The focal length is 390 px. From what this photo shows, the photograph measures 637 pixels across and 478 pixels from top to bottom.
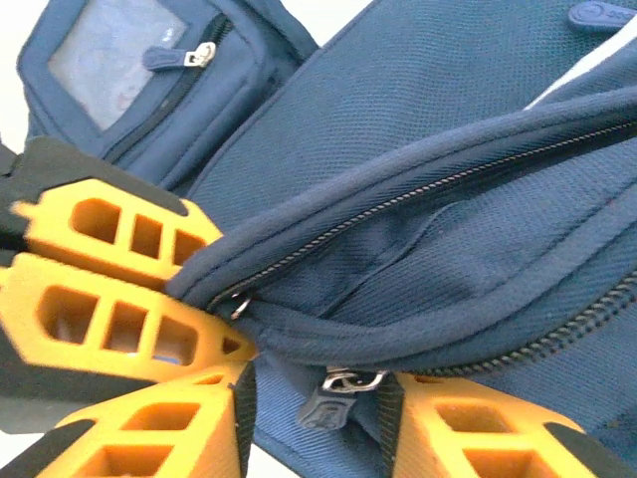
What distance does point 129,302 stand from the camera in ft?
0.282

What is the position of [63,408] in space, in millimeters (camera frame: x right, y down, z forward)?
(-49, 33, 75)

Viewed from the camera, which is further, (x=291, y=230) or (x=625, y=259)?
(x=291, y=230)

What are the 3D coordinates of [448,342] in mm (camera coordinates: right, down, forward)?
(23, 18, 68)

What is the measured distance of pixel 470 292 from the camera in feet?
0.235

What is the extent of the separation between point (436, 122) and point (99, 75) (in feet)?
0.651

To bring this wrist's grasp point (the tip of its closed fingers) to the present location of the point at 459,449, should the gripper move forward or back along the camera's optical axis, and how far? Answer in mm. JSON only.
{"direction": "back", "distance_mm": 37}

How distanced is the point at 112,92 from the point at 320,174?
14.5cm

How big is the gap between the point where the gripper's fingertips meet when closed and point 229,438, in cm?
2.7

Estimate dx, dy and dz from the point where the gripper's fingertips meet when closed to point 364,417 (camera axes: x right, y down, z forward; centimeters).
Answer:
(1.2, 1.4, 0.9)

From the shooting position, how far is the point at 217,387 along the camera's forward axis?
0.076 metres

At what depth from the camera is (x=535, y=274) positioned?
2.57 inches

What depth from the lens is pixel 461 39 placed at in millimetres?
167

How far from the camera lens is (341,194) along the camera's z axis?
7.9cm

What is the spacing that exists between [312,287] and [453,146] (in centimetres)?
4.3

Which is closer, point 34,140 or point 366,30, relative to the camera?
point 34,140

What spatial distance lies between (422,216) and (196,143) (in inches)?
5.69

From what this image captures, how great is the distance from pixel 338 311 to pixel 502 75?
0.430ft

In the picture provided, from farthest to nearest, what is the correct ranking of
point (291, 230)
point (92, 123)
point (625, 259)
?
point (92, 123) > point (291, 230) > point (625, 259)

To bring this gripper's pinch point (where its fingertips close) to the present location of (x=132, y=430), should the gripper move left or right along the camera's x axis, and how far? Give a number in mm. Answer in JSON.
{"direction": "left", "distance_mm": 31}

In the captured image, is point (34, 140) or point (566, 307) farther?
point (34, 140)

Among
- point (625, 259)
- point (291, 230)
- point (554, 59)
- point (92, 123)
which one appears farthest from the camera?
point (92, 123)

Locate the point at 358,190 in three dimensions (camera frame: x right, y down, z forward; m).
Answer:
(0.009, -0.009, 0.079)

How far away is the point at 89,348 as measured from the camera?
77mm

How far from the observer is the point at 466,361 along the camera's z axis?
7.0cm

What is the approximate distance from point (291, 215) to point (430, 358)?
38 millimetres

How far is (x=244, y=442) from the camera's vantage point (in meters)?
0.087
